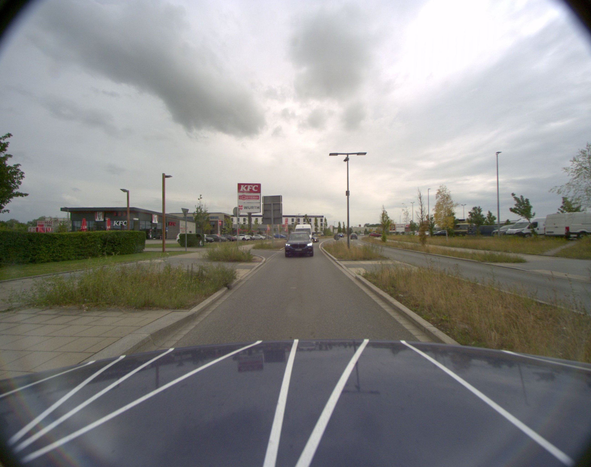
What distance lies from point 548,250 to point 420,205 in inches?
366

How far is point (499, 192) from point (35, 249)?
39.8 metres

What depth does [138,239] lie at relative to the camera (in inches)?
551

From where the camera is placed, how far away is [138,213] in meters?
42.6

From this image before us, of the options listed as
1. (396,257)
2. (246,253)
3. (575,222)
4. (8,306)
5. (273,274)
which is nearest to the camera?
(8,306)

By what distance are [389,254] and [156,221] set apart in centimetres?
5041

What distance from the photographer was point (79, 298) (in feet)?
14.6

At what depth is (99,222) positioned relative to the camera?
4286cm

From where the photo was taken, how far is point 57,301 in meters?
3.92

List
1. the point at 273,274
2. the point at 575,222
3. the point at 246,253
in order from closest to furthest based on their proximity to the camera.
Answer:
the point at 273,274
the point at 246,253
the point at 575,222

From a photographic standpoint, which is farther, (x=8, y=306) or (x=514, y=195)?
(x=514, y=195)

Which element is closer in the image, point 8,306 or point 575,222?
point 8,306

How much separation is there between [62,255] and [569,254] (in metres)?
27.1

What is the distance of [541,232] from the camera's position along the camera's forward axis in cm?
2347

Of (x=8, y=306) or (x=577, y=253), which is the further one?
(x=577, y=253)

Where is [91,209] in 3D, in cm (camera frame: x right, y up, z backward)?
(-4087, 530, -4136)

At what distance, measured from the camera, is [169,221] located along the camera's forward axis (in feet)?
171

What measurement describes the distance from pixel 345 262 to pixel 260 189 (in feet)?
224

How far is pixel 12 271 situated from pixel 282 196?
20.8m

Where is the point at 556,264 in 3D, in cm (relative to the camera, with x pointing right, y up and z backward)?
(1312, -145, -1049)

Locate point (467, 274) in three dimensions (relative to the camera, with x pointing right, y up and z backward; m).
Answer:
(6.73, -1.52, -8.16)

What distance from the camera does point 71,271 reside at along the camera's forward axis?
770 cm

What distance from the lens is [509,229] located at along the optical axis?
2541 cm
